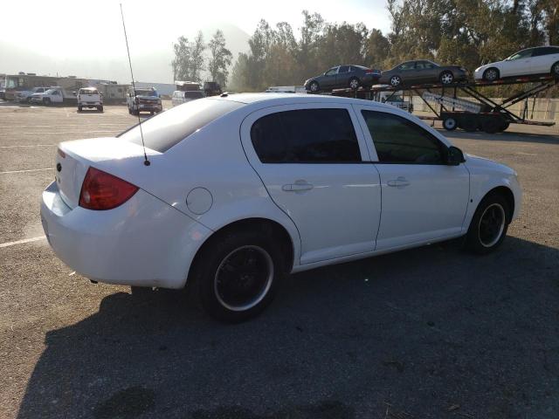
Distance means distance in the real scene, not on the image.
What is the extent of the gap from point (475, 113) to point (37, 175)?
21.0m

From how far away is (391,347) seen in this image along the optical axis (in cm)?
311

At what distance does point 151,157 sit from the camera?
301 centimetres

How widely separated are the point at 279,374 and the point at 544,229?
4689 millimetres

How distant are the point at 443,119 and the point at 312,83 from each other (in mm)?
7971

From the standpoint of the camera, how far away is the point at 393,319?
137 inches

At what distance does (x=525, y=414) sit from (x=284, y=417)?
51.5 inches

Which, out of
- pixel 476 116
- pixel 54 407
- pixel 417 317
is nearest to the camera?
pixel 54 407

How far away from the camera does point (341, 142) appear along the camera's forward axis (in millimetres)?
3732

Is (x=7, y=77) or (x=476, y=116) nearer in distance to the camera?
(x=476, y=116)

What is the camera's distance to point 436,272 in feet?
14.5

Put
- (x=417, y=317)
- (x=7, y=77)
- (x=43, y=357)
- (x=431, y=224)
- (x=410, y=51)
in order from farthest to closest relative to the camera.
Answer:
(x=410, y=51) > (x=7, y=77) > (x=431, y=224) > (x=417, y=317) > (x=43, y=357)

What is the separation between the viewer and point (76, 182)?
309cm

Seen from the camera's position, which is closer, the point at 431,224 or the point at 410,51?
the point at 431,224

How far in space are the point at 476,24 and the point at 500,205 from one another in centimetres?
5088

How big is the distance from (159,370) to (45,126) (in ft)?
66.6

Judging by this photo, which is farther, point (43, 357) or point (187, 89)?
point (187, 89)

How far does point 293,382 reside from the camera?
8.89 ft

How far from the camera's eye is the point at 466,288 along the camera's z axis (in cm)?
409

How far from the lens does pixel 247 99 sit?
3627 mm

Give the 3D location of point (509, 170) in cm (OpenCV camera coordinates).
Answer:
(250, -42, 501)

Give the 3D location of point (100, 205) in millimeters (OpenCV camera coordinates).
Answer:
(-1122, -25, 2891)

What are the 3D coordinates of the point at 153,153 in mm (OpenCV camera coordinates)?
(-844, -377, 3090)
